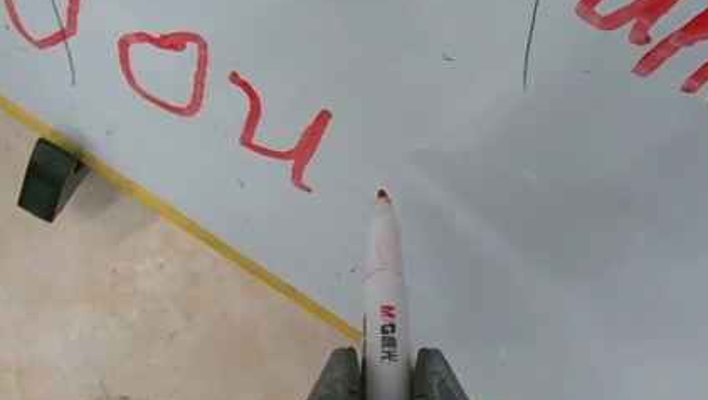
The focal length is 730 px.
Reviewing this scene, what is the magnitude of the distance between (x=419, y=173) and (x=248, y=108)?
5.4 centimetres

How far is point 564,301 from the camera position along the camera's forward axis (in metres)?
0.20

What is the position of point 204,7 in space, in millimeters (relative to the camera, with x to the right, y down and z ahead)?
(-39, -50, 200)

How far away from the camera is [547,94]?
0.17 metres

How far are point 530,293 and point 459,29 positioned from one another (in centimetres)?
8.1

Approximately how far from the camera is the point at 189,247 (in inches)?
11.36

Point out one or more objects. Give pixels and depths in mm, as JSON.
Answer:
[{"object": "marker", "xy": [385, 276], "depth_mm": 156}]

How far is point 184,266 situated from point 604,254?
0.17m

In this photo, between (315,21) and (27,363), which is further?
(27,363)

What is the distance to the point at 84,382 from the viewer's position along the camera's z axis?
290mm

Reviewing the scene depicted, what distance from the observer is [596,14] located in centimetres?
15.2

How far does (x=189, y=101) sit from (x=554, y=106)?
11.1 centimetres

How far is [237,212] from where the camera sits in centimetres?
24.6

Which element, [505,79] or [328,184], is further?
[328,184]

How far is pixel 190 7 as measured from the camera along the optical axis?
20.2cm

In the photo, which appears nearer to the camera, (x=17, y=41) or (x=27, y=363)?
(x=17, y=41)

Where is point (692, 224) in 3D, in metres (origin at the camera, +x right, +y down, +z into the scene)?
(0.082, 0.006, 0.169)

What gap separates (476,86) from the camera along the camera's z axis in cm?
17.5
